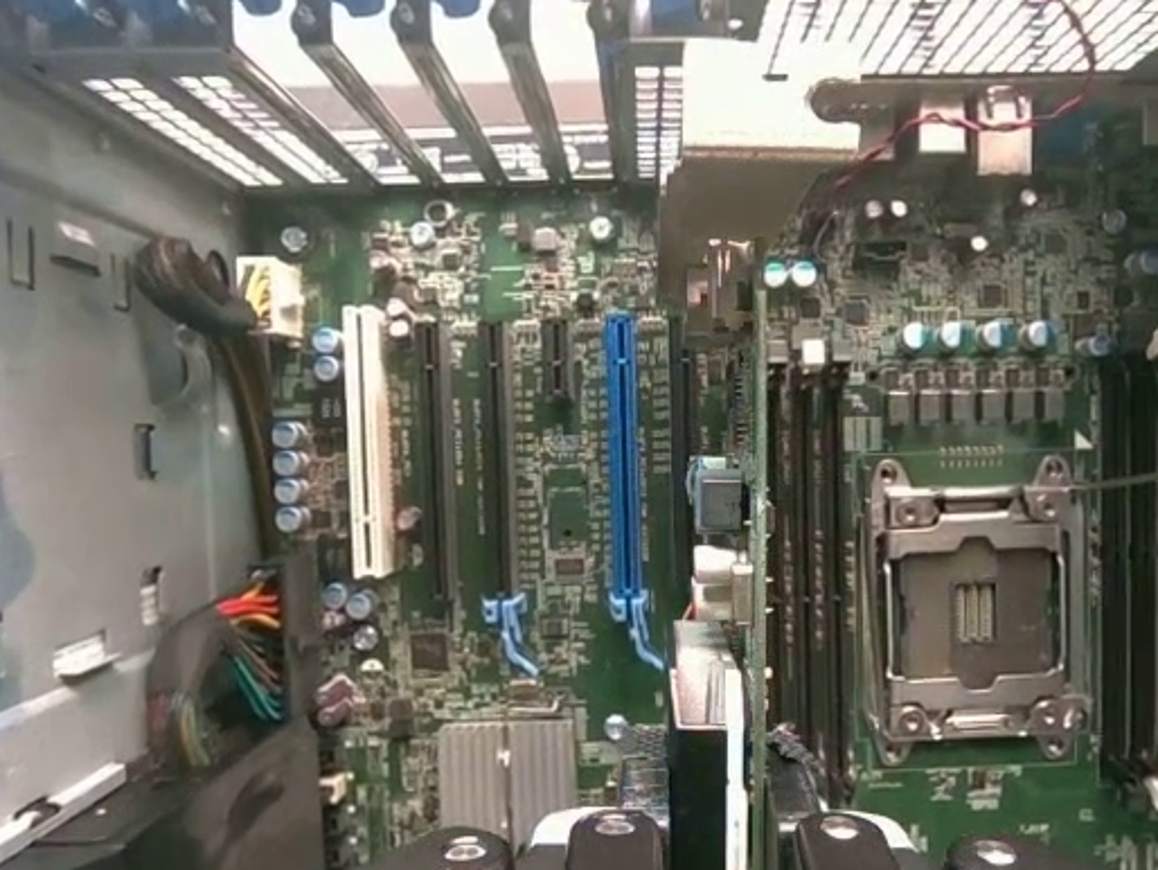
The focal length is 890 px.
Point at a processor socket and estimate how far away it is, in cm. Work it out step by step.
Location: (974, 573)
Edge pixels: (973, 491), (976, 739)
Size in pixels = sqrt((976 - 973)**2 + (739 - 491)**2) = 248 px
True size ~ 8.3 cm
Depth = focal length * true size / size in pixels = 890 * 8.3 / 248 = 29.8 cm
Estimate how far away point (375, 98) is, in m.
0.214
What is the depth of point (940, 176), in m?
0.284
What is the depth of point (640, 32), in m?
0.182
